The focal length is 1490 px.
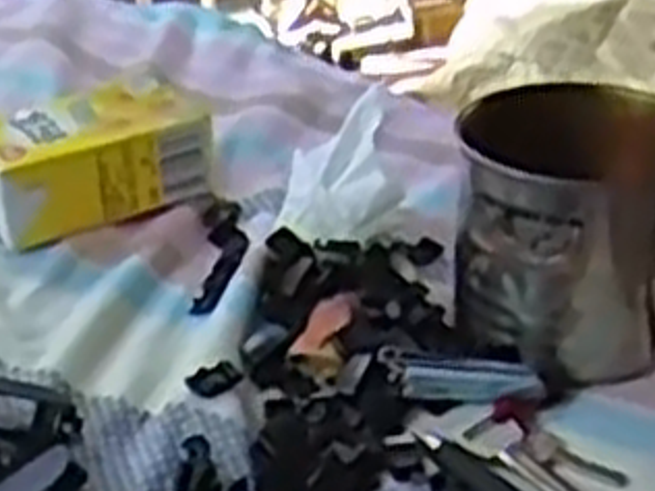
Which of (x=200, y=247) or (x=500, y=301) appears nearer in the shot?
(x=500, y=301)

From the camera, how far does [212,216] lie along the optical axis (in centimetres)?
70.8

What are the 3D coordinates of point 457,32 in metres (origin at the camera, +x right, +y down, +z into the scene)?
(0.251, -0.416, 2.931)

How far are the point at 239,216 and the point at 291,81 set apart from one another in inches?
6.44

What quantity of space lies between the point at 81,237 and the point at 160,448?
189 millimetres

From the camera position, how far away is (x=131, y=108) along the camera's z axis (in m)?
0.713

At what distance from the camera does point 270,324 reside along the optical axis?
60.9 cm

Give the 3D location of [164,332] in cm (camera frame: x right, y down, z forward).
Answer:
(-6.7, 3.6, 61.1)

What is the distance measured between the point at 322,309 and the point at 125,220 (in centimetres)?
13.5

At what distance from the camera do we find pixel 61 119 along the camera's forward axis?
2.325 ft

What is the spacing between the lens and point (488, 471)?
1.708ft

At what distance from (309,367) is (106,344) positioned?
0.085 metres

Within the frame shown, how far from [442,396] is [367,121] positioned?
0.508ft

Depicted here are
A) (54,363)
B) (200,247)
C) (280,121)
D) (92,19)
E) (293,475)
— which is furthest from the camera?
(92,19)

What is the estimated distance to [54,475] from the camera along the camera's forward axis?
505 mm

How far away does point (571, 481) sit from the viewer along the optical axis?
528 mm

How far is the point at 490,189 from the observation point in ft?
1.856

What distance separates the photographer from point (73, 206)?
67.6 centimetres

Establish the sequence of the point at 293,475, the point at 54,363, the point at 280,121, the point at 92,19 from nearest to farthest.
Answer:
1. the point at 293,475
2. the point at 54,363
3. the point at 280,121
4. the point at 92,19

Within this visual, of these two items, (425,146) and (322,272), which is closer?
(322,272)

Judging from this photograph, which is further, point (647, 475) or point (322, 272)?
point (322, 272)

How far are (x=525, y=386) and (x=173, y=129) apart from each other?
0.223 metres

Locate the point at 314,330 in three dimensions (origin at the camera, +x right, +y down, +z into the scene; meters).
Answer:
(-0.005, 0.034, 0.594)
